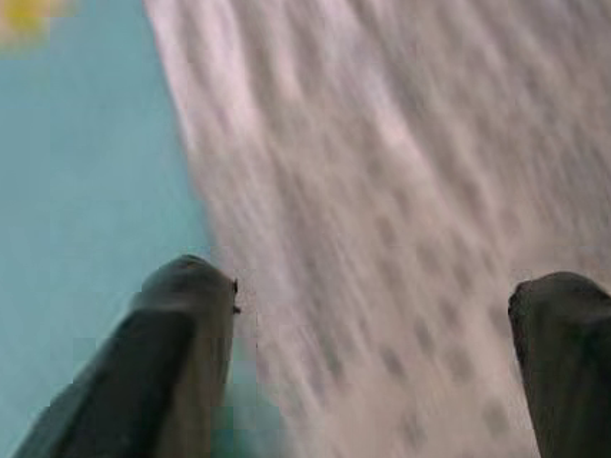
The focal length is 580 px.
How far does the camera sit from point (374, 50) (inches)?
approximately 11.1 inches
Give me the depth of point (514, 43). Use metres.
approximately 0.310 metres
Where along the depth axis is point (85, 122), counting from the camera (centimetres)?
approximately 21.0 centimetres
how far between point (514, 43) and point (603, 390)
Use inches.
approximately 11.0 inches
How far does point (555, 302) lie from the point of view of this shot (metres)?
approximately 0.086 metres
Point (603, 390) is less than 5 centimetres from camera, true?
no
